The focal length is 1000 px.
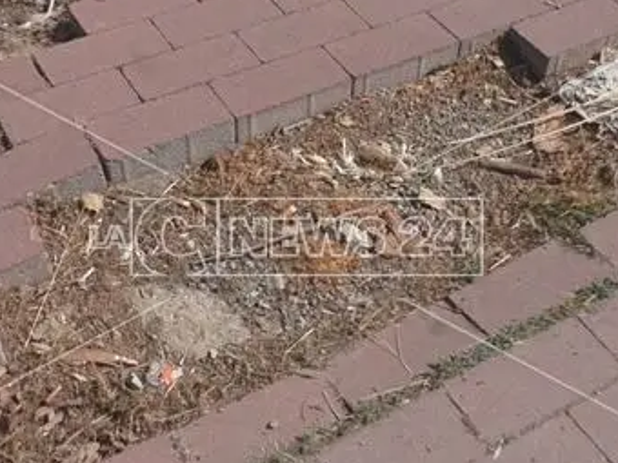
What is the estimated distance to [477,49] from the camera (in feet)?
9.15

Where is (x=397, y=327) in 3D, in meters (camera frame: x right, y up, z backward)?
(0.19, -0.21, -2.16)

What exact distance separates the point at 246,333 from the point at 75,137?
0.69m

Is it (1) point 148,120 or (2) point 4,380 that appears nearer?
(2) point 4,380

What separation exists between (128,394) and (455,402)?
672 mm

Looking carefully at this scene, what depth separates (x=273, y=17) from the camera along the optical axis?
9.21 ft

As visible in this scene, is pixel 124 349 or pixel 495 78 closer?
pixel 124 349

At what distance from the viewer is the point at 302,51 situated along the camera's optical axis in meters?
2.70

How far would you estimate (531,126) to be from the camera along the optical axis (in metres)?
2.66

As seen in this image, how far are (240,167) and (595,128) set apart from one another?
0.94m

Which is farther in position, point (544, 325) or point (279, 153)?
point (279, 153)

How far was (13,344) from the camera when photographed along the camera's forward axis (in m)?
2.14

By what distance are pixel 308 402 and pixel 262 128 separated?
2.72 feet

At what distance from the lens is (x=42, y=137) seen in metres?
2.47

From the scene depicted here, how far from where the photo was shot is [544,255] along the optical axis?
89.9 inches

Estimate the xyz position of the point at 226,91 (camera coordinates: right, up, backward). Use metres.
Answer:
(-0.21, 0.36, -2.58)

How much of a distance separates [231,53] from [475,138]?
69 cm

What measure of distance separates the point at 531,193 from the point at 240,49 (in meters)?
0.86

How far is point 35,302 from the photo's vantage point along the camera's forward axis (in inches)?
87.4

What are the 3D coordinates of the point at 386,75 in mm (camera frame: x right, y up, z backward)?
(206, 417, -2686)

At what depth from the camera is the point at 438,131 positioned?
2.64m
